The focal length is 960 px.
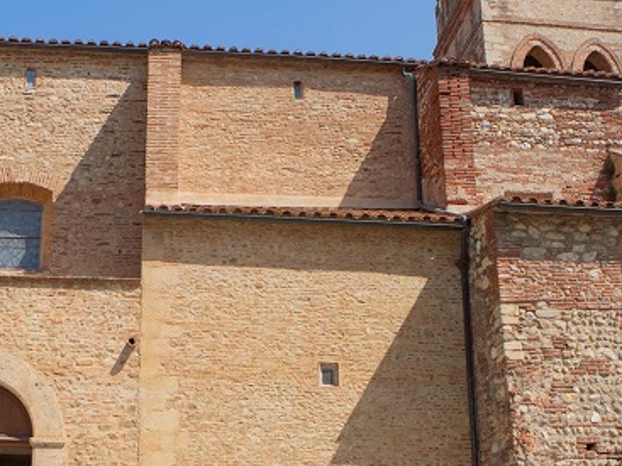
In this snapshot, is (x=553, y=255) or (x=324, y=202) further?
(x=324, y=202)

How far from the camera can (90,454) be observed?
12.2 m

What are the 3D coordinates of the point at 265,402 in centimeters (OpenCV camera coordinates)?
(-62, 230, 1289)

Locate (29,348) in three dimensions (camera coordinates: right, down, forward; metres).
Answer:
(-3.77, 1.55, 12.55)

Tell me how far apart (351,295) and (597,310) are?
130 inches

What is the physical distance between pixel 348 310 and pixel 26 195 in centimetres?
579

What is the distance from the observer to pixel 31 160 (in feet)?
50.8

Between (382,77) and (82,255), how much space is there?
6.27m

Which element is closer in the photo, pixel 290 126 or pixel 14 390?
pixel 14 390

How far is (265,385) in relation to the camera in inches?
511

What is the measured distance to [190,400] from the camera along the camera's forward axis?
41.7ft

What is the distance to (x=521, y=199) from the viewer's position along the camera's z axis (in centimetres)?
1329

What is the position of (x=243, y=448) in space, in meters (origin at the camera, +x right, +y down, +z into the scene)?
(-0.91, 2.87, 12.62)

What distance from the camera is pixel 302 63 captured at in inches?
670

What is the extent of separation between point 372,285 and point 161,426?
3.61m

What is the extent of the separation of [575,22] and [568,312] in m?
14.3

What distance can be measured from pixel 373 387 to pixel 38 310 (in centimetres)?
473

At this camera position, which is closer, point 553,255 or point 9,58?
point 553,255

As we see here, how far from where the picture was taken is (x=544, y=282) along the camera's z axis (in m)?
13.1

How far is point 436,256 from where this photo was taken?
14117 mm

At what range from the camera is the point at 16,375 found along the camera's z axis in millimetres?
12377
